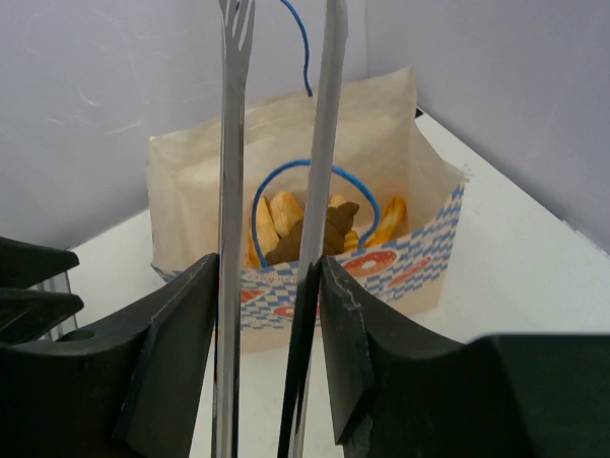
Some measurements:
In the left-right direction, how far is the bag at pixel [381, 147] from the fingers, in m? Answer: For the bag at pixel [381, 147]: 0.118 m right.
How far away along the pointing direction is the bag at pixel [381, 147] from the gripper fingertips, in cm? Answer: It's 28.5 cm.
